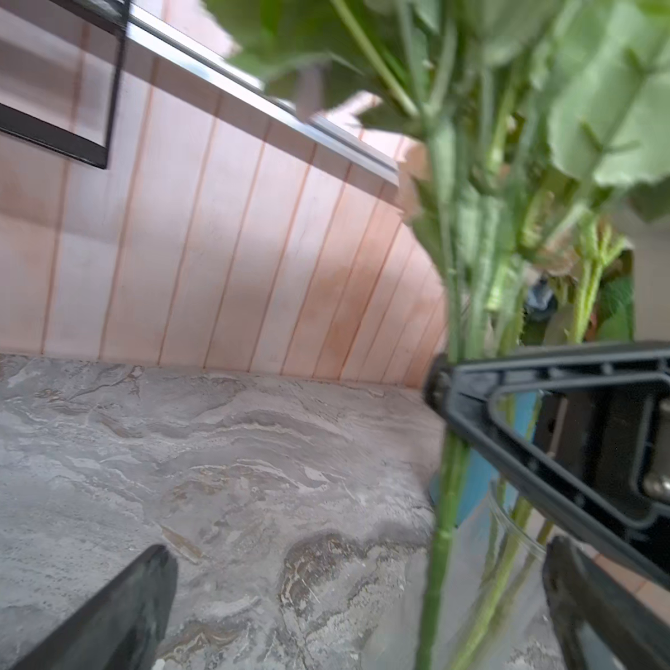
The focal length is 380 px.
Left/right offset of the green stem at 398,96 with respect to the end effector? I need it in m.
right 0.012
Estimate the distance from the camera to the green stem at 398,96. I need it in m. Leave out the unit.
0.097
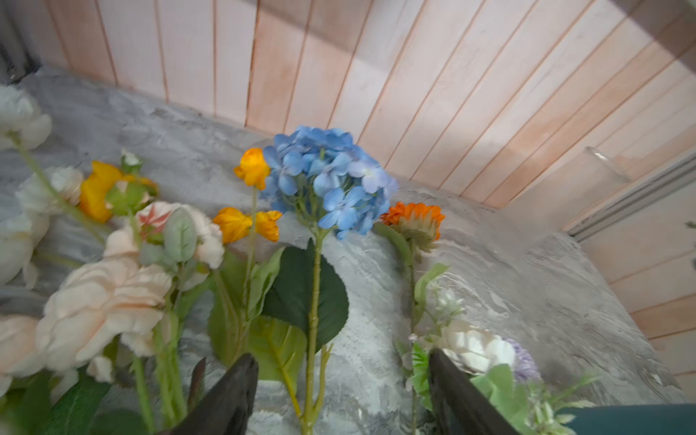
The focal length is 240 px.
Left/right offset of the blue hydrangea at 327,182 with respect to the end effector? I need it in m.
left 0.010
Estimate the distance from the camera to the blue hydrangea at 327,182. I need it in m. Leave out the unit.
0.225
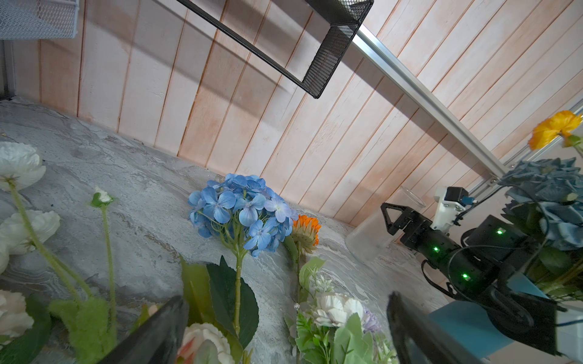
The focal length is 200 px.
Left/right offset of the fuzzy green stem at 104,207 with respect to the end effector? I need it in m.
left 0.218
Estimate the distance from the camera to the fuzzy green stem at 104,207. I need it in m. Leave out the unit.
0.248
